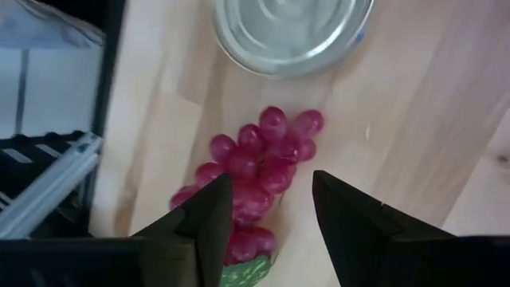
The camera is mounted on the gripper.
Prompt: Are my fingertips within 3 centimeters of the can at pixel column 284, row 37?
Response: No.

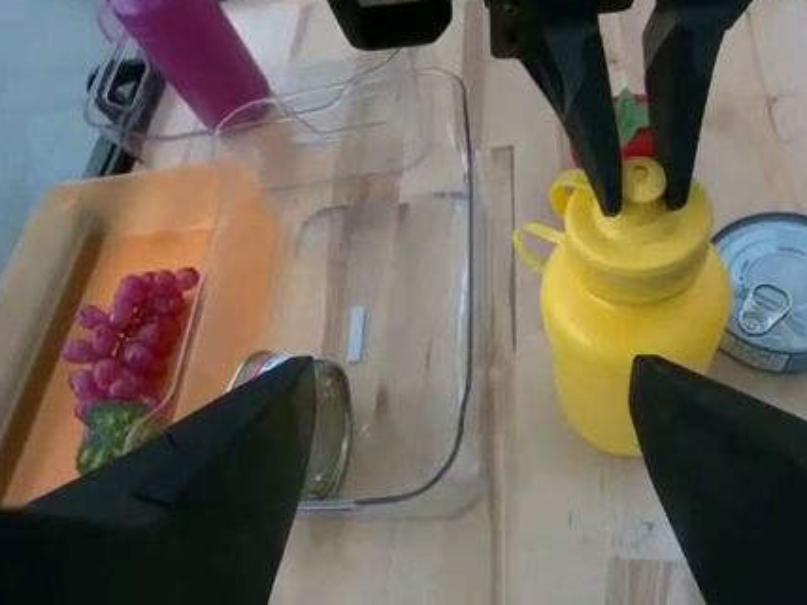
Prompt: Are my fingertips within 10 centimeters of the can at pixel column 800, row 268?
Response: No.

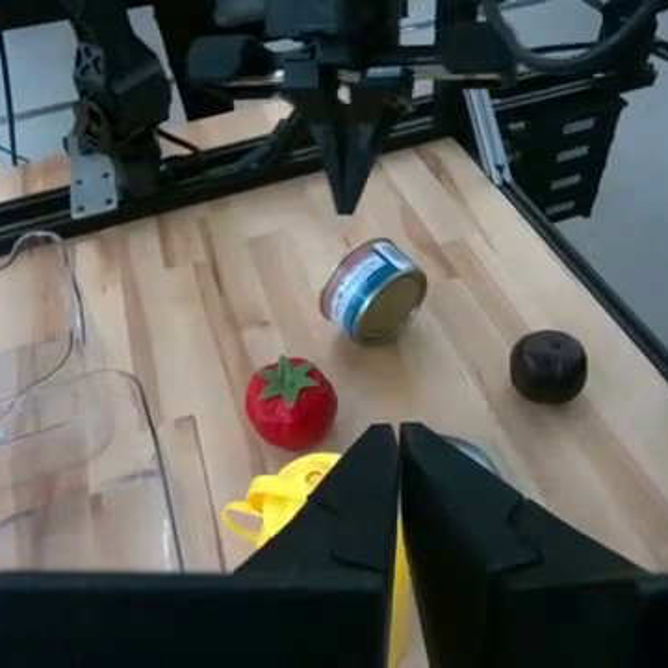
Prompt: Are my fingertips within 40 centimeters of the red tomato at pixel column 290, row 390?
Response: Yes.

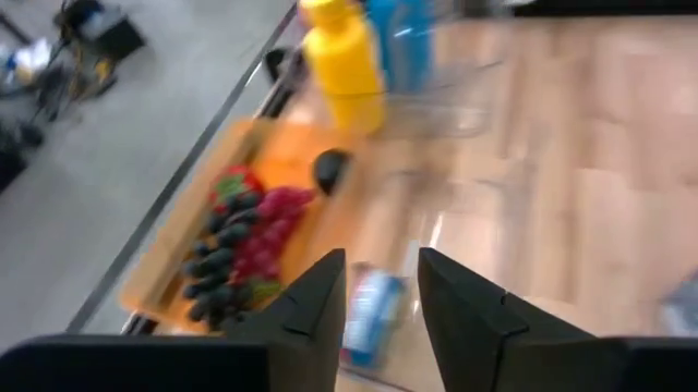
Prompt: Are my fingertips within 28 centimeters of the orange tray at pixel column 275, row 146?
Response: No.

